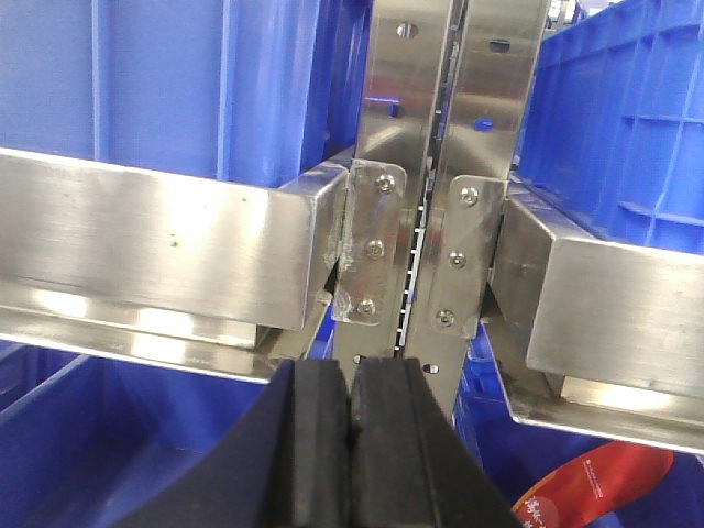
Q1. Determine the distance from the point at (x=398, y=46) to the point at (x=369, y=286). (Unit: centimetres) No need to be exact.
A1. 17cm.

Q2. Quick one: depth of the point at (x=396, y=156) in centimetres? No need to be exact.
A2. 37cm.

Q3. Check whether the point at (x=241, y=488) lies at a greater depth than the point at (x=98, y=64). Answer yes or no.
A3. No.

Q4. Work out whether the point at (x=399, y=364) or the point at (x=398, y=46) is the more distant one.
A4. The point at (x=398, y=46).

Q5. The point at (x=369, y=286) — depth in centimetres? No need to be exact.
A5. 40cm.

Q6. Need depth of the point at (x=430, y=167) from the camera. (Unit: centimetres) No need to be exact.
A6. 37cm.

